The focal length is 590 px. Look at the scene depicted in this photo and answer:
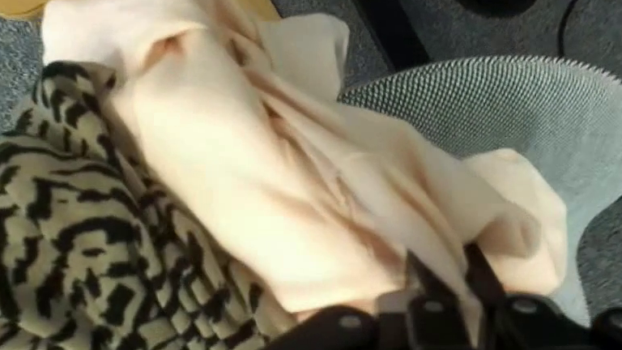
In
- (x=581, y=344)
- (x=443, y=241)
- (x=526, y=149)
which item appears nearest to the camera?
(x=581, y=344)

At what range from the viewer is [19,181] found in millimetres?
177

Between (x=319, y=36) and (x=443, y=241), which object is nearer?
(x=443, y=241)

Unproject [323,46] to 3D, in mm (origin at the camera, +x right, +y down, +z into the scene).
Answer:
(5, -52, 246)

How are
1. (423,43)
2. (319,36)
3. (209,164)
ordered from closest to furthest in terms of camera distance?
1. (209,164)
2. (319,36)
3. (423,43)

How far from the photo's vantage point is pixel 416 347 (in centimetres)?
10.4

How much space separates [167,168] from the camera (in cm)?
19.6

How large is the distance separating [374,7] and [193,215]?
38.24 inches

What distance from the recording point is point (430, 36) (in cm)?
117.3

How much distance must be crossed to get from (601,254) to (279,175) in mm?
1165

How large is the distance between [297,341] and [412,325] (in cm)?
2.3

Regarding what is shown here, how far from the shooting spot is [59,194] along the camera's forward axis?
178 millimetres

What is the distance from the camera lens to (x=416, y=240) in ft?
0.520

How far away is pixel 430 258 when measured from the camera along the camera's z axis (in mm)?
155

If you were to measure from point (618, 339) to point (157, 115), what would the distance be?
14.6 centimetres

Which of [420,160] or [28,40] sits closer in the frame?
[420,160]

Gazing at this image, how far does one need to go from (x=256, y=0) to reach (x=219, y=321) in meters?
0.978

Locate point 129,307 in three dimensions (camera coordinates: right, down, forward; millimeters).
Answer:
(-52, 38, 173)

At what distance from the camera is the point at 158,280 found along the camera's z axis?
176 mm

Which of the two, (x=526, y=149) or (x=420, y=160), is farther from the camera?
(x=526, y=149)

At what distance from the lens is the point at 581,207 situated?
39.3cm

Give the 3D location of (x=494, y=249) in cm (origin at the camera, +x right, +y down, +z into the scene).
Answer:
(5.1, 2.1, 16.2)

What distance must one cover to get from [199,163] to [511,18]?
3.710 ft
